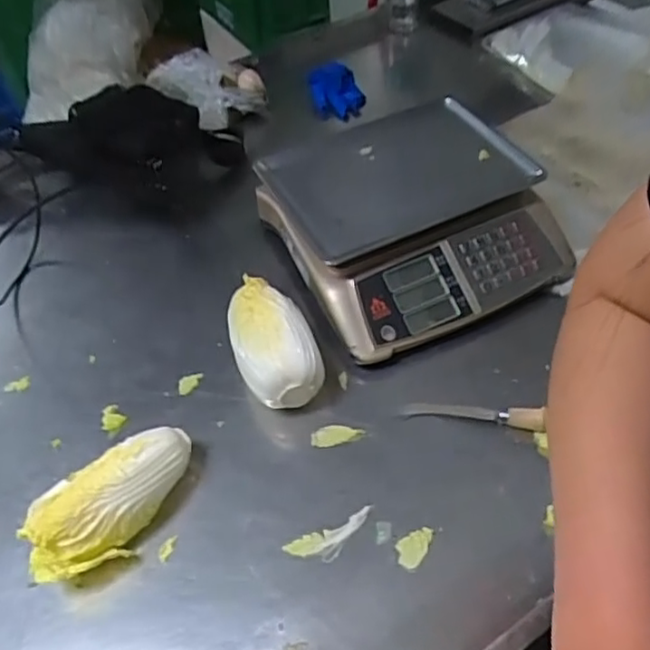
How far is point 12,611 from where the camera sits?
2.072 ft

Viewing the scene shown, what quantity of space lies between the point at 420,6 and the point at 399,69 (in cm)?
9.9

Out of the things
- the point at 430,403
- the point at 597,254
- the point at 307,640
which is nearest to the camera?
the point at 597,254

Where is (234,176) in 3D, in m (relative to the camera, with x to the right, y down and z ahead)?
(-0.127, -0.210, 0.904)

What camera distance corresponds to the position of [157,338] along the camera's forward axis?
80.5 cm

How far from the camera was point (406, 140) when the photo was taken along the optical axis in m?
0.809

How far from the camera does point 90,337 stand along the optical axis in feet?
2.687

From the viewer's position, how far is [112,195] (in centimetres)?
87.7

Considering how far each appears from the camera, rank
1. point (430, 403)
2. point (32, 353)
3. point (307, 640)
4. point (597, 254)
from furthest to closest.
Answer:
point (32, 353), point (430, 403), point (307, 640), point (597, 254)

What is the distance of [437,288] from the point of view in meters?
0.767

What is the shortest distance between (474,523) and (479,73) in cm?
72.4

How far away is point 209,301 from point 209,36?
0.526 m

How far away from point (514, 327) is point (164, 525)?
0.465m

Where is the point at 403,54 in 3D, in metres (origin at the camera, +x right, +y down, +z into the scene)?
(0.118, -0.408, 0.969)

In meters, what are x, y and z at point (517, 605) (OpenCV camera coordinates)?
(0.178, 0.260, 0.596)

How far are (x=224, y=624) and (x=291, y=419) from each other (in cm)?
22.8

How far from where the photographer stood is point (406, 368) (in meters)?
0.768

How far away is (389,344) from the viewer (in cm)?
75.4

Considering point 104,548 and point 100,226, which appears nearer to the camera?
point 104,548

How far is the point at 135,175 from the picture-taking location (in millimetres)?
866

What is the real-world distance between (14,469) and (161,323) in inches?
9.24

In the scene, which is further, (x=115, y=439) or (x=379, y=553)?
(x=115, y=439)

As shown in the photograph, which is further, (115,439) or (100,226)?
(100,226)
